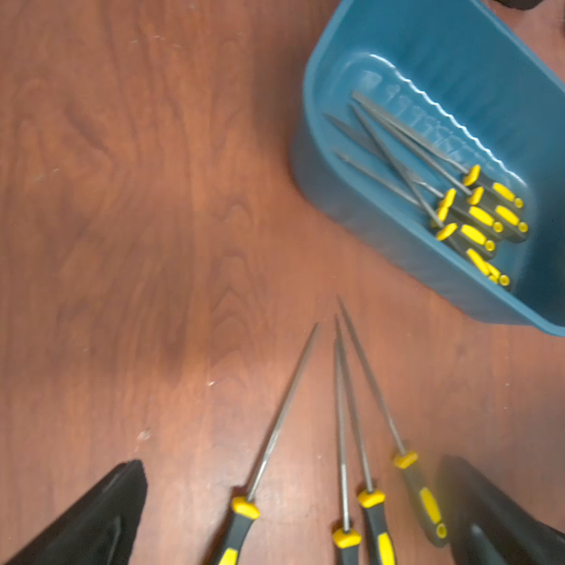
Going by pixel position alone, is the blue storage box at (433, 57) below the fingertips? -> No.
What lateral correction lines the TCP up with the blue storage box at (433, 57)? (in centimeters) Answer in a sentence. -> The off-center distance of the blue storage box from the gripper centerline is 10.8 cm right.
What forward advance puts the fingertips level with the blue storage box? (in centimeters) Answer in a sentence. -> Projected onto the approach axis, the distance from the fingertips to the blue storage box comes to 23.2 cm.
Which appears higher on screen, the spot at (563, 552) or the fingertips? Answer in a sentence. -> In the shot, the fingertips appear higher than the spot at (563, 552).
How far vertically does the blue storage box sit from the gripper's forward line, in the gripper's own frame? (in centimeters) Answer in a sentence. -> For the arm to point straight at the blue storage box, its up/down shift in the gripper's own frame is 12.6 cm up.
